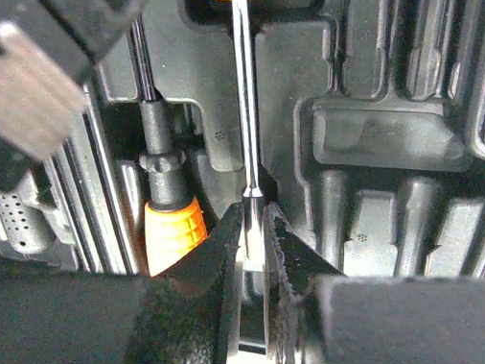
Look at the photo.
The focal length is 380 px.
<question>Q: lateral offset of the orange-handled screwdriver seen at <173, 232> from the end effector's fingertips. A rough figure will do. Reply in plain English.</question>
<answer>For the fingers to line up with the orange-handled screwdriver seen at <173, 232>, the hand should shift 3 centimeters to the left.</answer>
